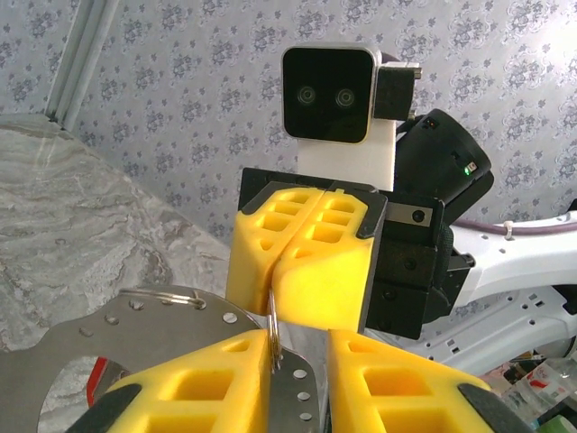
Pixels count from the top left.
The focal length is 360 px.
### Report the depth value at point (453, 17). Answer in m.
0.583 meters.

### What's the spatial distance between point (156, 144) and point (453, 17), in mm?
613 millimeters.

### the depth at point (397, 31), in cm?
60.4 centimeters.

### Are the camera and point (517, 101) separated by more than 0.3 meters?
Yep.

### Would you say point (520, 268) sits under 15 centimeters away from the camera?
Nope.

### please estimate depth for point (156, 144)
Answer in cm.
75.5 centimeters.

